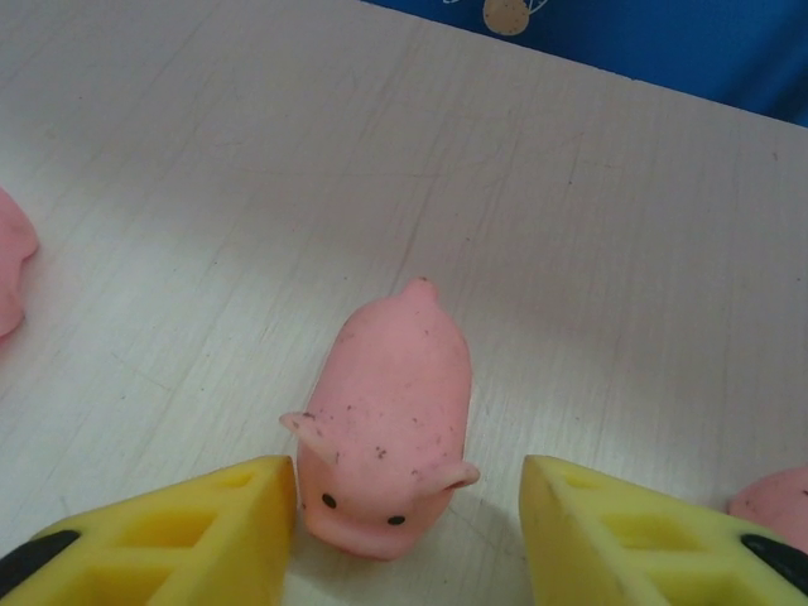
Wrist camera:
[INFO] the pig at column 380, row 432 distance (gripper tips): 2.0 cm.
